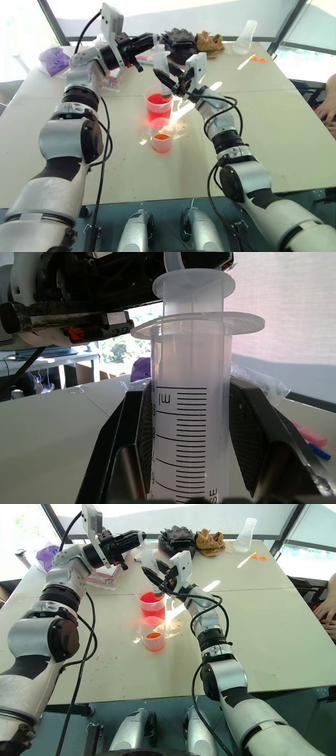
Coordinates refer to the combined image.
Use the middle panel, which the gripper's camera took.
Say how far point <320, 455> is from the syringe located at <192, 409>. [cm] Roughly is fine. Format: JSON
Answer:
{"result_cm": 34}
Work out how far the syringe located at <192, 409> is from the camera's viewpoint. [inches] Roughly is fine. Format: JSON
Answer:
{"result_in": 3}
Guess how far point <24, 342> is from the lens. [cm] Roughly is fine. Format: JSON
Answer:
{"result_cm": 15}
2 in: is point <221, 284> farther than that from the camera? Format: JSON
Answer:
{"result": true}
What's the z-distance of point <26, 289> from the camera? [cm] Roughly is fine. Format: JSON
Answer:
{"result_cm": 11}
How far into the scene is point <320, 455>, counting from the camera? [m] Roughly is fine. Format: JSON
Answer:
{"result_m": 0.31}
